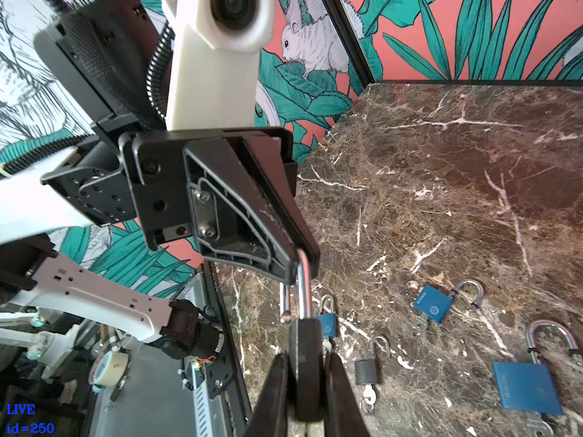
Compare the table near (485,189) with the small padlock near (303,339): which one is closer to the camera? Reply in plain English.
The small padlock, I think.
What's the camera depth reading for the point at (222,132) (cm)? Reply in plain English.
Roughly 14.1 centimetres from the viewpoint.
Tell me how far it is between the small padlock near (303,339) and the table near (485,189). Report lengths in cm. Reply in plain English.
Estimated: 41.0 centimetres.
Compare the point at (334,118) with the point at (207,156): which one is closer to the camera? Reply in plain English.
I'd say the point at (207,156).
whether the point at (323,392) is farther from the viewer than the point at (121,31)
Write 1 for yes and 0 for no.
0
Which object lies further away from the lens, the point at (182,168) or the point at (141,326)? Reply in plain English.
The point at (141,326) sits farther back.
